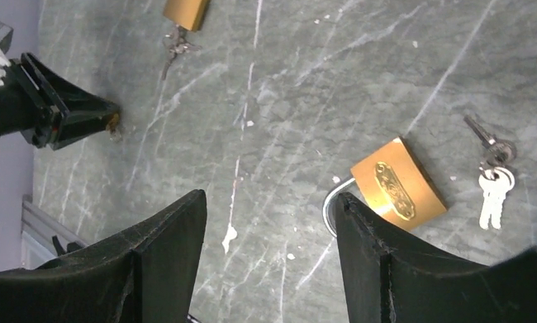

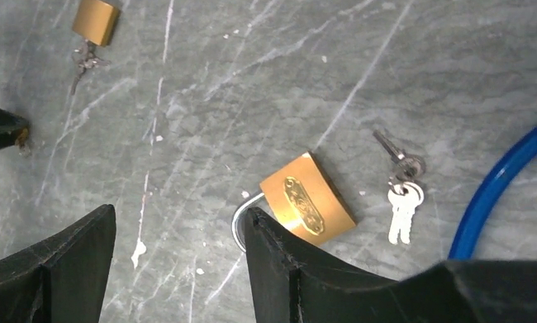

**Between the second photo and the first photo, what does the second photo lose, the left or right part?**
left

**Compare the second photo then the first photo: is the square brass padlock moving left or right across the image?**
right

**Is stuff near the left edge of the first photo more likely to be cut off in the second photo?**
yes

